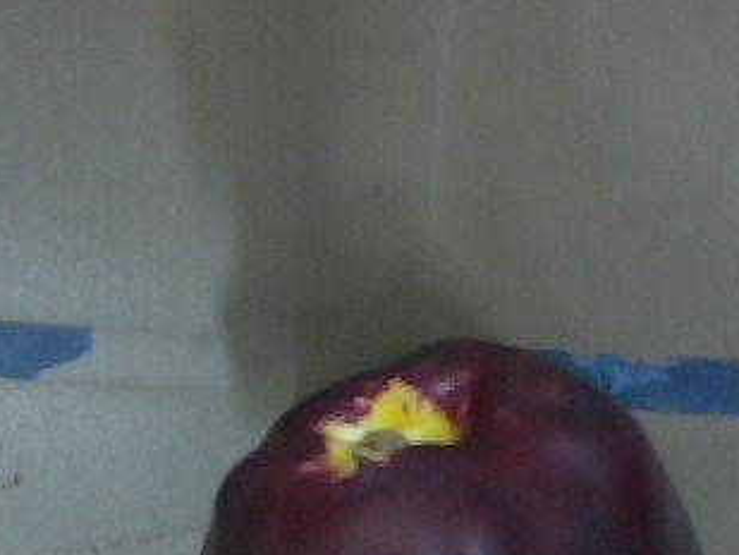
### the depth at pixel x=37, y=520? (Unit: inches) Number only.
7

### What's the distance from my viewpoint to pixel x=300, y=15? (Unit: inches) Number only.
6

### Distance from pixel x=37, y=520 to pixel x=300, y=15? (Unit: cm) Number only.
10

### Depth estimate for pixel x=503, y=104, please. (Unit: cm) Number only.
15

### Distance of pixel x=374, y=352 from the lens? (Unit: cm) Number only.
17

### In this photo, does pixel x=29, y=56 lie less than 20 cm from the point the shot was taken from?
yep

